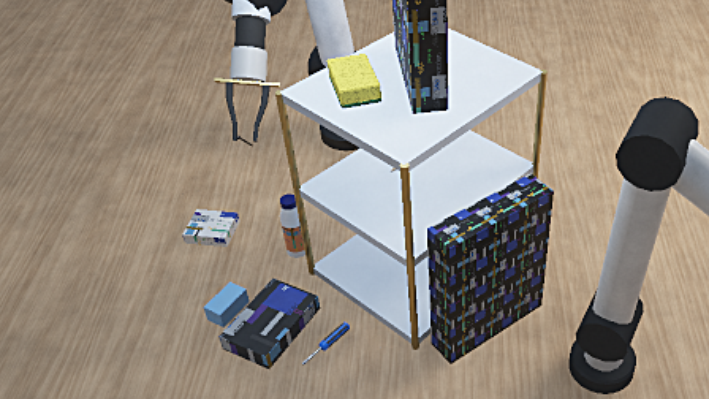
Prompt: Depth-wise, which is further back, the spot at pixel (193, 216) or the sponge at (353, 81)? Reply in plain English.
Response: The spot at pixel (193, 216) is farther.

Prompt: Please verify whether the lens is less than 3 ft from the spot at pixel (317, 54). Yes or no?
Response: No.

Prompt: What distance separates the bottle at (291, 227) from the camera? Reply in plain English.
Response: Depth: 5.0 ft.

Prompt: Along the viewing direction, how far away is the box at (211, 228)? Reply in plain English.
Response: 5.3 ft.

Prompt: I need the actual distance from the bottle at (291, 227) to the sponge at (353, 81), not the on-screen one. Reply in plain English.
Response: Estimated: 1.3 ft.

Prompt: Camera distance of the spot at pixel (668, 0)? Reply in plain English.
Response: 7.3 ft, roughly.

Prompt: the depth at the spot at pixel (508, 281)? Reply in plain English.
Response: Approximately 4.2 ft.

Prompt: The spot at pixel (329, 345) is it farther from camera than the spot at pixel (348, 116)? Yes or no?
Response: Yes.

